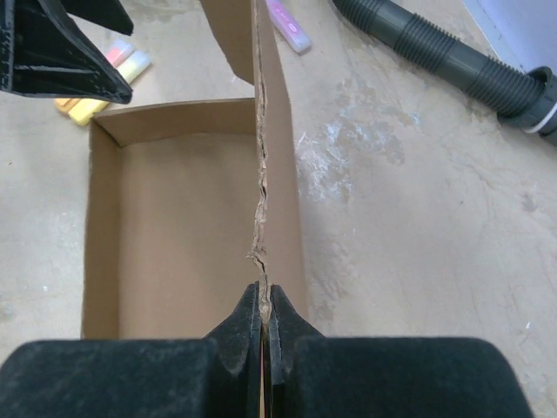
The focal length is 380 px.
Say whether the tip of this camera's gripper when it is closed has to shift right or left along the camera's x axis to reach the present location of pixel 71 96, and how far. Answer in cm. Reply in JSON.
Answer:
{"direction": "left", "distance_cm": 14.4}

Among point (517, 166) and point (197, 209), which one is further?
point (517, 166)

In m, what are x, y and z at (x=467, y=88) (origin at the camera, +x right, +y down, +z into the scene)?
(0.220, -0.141, 0.444)

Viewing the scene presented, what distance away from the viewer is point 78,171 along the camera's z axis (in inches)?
17.02

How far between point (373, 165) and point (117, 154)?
0.289 m

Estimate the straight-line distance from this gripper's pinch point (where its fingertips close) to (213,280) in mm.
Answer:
256

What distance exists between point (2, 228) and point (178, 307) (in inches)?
8.83

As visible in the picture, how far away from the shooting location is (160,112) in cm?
37.9

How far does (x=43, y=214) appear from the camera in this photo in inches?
16.47

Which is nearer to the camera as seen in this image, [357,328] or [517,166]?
[357,328]

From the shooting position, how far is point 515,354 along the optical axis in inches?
15.47

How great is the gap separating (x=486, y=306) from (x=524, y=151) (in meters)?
0.192

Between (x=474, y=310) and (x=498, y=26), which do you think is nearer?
(x=474, y=310)

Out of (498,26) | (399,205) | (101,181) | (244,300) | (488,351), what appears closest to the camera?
(488,351)

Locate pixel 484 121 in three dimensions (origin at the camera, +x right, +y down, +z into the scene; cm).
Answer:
(24.8, -10.6, 46.0)

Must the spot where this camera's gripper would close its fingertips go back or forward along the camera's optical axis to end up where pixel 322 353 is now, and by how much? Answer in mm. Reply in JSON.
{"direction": "back", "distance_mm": 114}

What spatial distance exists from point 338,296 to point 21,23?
35.0 centimetres

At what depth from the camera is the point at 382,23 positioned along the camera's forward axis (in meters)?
0.451

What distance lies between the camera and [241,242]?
0.400m

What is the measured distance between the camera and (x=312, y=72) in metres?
0.471

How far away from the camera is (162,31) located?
0.482 meters

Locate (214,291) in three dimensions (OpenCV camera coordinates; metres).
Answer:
(-0.066, 0.085, 0.389)

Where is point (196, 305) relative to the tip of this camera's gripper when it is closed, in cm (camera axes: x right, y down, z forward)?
(-8.0, 7.1, 23.8)

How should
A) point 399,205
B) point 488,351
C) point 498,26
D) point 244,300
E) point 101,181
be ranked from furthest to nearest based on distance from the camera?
point 498,26 → point 399,205 → point 101,181 → point 244,300 → point 488,351

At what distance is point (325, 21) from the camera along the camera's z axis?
1.610 feet

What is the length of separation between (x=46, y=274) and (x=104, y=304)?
8.7 cm

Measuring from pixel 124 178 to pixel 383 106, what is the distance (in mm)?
314
